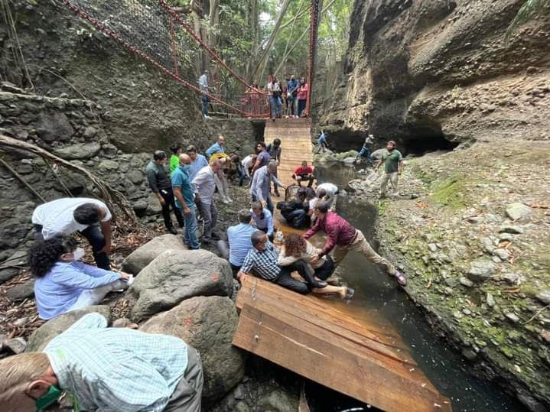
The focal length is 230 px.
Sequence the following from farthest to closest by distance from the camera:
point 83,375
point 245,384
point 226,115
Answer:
point 226,115
point 245,384
point 83,375

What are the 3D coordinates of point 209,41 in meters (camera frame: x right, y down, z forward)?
(-2.97, -7.49, 10.54)

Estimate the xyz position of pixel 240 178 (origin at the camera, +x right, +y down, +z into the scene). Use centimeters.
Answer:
(-122, -98, 820)

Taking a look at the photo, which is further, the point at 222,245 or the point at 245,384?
the point at 222,245

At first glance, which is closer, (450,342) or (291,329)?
(291,329)

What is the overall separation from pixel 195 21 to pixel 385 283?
492 inches

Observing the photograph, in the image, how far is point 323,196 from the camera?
5.00 metres

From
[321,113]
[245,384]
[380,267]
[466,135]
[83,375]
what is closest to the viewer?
[83,375]

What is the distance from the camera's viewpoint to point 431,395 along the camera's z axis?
2.01m

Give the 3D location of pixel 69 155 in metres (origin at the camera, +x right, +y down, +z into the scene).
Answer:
(-3.43, -0.84, 3.86)

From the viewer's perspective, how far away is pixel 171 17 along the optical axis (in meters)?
5.95

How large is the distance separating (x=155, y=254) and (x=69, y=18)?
4.67 m

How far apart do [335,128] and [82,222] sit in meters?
17.2

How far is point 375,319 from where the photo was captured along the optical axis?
346cm

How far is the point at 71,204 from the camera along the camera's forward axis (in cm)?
269

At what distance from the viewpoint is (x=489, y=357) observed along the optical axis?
271 cm

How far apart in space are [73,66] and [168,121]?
186 cm

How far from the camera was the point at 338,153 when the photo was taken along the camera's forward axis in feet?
59.7

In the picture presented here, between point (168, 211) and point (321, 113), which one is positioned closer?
point (168, 211)

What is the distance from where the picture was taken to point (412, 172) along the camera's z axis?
325 inches

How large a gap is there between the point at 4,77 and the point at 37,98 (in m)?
0.63

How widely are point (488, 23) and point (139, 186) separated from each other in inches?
434

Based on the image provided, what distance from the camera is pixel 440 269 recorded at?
3781 mm
